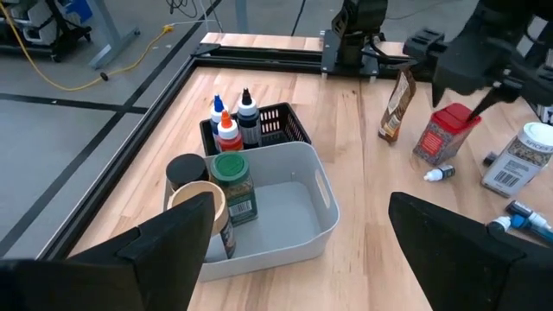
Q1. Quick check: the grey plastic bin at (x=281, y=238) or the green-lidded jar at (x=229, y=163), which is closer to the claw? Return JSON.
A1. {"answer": "green-lidded jar"}

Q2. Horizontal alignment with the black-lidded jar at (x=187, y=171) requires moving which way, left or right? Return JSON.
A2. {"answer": "left"}

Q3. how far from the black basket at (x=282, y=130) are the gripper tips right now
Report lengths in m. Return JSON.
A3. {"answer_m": 0.403}

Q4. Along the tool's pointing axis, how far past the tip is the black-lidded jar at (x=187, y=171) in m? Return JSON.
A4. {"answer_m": 0.185}

